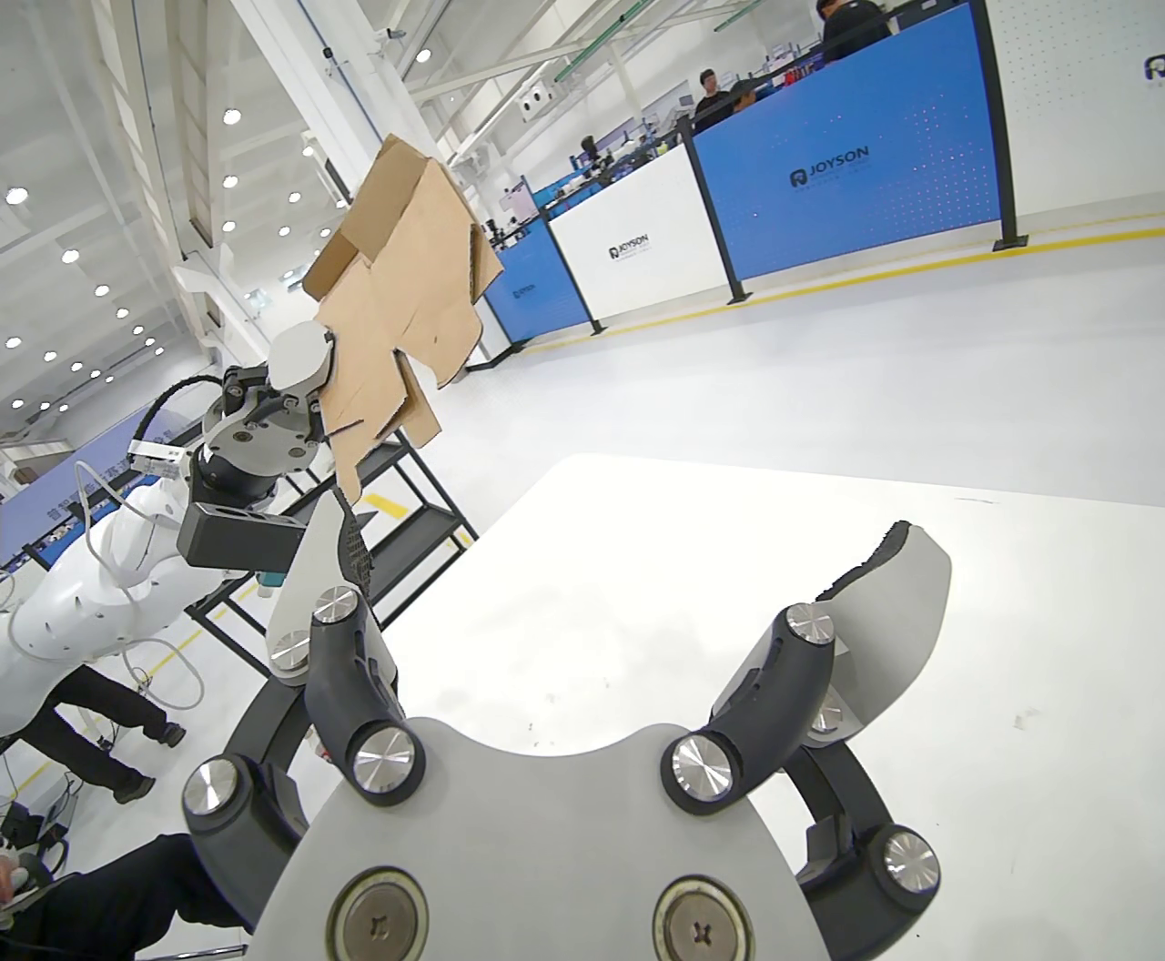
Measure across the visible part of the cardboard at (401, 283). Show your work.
Real size ≈ 16.5 cm
Opposite edges: (331, 446), (449, 175)
Size in pixels = √((449 - 331)² + (446 - 175)²) = 296 px
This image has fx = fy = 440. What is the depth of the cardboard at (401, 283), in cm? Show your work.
Depth = focal length × real size / size in pixels = 440 × 16.5 / 296 = 24.5 cm
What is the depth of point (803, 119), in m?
2.046
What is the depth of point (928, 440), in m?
1.232
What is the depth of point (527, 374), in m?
4.139
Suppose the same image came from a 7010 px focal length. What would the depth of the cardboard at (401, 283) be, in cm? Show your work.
Depth = focal length × real size / size in pixels = 7010 × 16.5 / 296 = 390.8 cm
